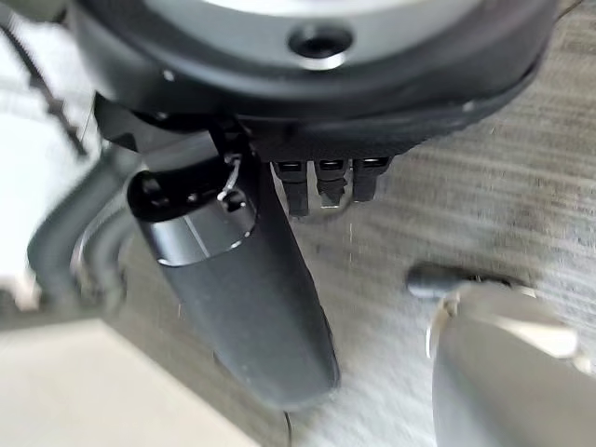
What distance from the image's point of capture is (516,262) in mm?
523

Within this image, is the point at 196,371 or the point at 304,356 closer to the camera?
the point at 304,356

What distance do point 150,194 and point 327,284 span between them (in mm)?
615

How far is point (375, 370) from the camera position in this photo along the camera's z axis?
624mm

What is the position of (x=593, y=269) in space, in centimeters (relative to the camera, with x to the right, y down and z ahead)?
(51.7, 6.4, 48.1)

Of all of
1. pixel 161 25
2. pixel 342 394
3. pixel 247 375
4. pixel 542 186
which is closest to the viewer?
pixel 161 25

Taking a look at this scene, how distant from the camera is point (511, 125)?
521 mm

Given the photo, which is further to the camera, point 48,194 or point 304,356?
point 48,194

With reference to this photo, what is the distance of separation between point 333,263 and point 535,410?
19.54 inches

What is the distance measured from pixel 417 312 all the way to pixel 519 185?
12.10 inches

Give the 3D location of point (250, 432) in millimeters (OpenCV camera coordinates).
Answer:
(-116, 501, 704)

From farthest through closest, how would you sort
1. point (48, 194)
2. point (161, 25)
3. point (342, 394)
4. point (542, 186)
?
1. point (342, 394)
2. point (542, 186)
3. point (48, 194)
4. point (161, 25)

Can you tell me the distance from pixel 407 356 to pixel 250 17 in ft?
2.209

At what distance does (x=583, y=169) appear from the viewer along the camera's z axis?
484 mm

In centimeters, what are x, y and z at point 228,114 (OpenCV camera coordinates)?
(-1.4, -2.4, 5.5)

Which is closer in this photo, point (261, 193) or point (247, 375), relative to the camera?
point (261, 193)

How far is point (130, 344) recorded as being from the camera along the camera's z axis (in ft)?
2.706

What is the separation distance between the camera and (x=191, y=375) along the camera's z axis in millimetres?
801

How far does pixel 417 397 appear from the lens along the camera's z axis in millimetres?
592

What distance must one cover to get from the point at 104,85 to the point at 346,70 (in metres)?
0.043

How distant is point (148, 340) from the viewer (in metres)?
0.863

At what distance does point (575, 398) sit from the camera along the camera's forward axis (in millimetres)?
162
